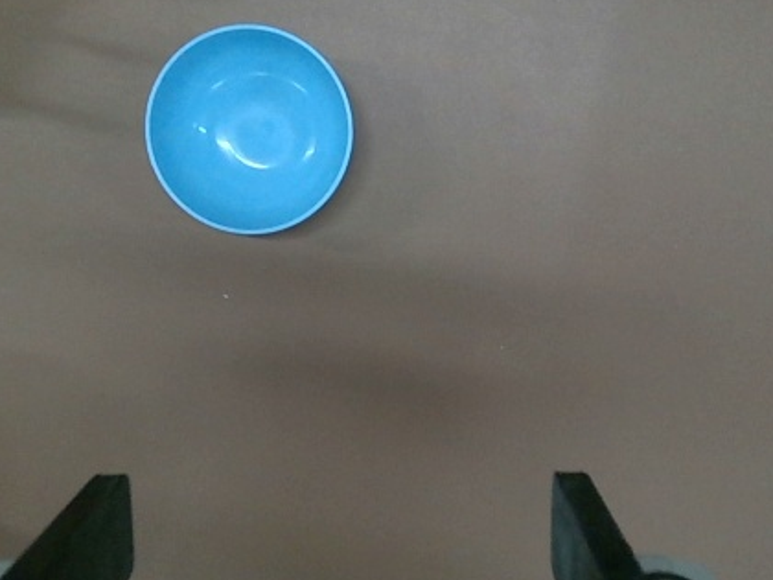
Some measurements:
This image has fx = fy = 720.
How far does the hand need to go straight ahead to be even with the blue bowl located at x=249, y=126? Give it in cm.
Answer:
34.7cm
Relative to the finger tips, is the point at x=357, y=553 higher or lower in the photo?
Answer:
Lower
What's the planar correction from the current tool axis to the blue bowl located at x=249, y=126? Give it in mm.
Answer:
Left 88mm / up 97mm
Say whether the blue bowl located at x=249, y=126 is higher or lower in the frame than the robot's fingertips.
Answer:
Higher
